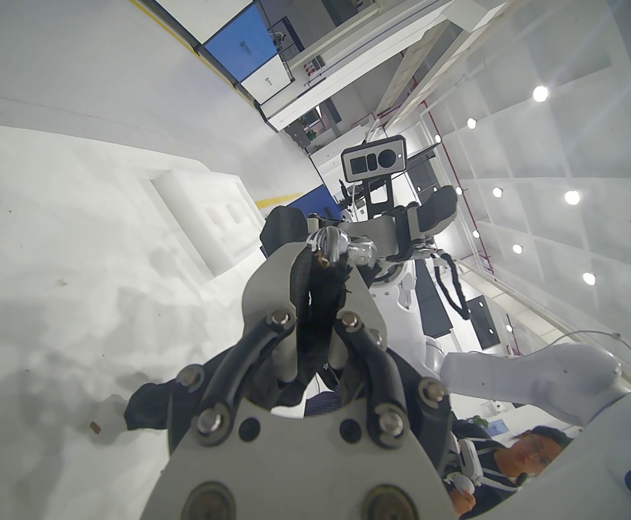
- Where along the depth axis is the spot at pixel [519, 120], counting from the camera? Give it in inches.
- Maybe 153.5in.
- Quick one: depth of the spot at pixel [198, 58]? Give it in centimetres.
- Approximately 327.2cm.
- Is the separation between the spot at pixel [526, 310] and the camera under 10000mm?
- Yes.
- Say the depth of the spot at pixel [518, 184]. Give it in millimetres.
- I'd estimate 4575mm.
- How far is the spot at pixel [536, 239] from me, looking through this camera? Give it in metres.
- I'd say 4.694m.
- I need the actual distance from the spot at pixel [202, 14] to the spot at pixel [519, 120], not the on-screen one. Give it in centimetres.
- They're about 532.3cm apart.
